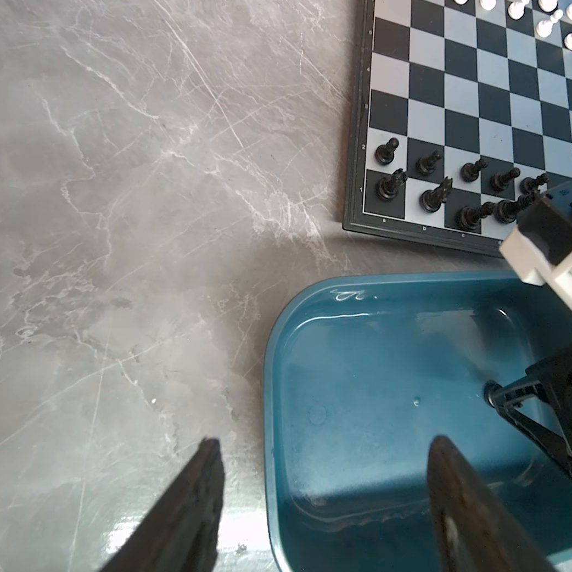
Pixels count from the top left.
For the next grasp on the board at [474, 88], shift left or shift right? Confirmed: right.
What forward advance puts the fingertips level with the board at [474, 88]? 31.2 centimetres.
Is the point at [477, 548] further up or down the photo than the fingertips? The point at [477, 548] is further down in the photo.
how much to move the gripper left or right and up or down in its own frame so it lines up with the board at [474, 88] The gripper should go 14.4 centimetres to the right and 5.8 centimetres up.
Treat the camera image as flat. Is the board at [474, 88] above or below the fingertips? In the camera image, the board at [474, 88] is above the fingertips.
